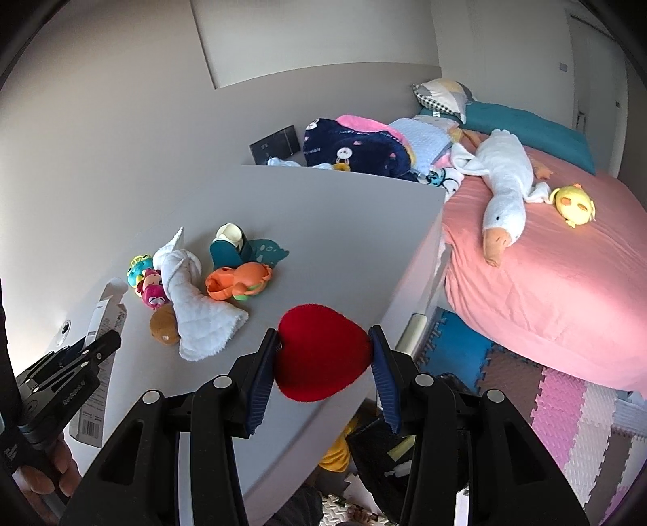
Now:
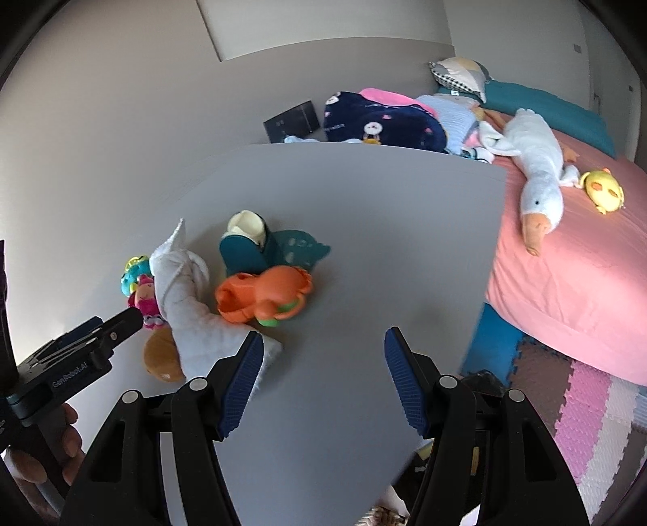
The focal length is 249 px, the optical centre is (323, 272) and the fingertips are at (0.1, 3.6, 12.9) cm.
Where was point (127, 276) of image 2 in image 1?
[133, 270]
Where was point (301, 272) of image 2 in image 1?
[265, 267]
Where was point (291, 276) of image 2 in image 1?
[258, 268]
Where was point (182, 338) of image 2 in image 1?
[180, 309]
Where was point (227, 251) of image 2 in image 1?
[215, 252]
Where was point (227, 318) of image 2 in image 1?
[213, 297]
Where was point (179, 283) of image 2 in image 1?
[180, 272]
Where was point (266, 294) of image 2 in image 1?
[240, 279]
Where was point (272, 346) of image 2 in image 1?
[242, 313]
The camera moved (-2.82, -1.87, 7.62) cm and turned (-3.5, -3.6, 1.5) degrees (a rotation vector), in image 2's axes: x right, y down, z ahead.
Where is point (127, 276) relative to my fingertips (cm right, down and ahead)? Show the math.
Same point in image 1: (133, 270)
Lens distortion: too large to triangulate
Depth by eye ~ 22.5 cm
Right of the camera ~ -23.2 cm
Down from the camera ~ 0.5 cm
Offset = (right, down, depth) - fingertips = (-23.2, 0.5, 22.5) - (0.1, 3.6, 12.9) = (-23.3, -3.1, 9.6) cm
Is that point where the fingertips would close? no
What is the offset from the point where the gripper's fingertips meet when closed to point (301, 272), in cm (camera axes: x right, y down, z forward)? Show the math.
Same point in image 1: (265, 267)
Lens distortion: too large to triangulate
Depth by eye ~ 17.1 cm
Right of the camera = (x - centre x) * depth / focal length = (301 - 323) * 17.1 / 249 = -1.5 cm
Down from the camera = (y - centre y) * depth / focal length = (272 - 272) * 17.1 / 249 = 0.0 cm
Offset = (right, down, depth) - fingertips = (-1.5, 0.0, 17.1) - (0.1, 3.6, 12.9) = (-1.6, -3.6, 4.2) cm
Is that point where the fingertips would close? no
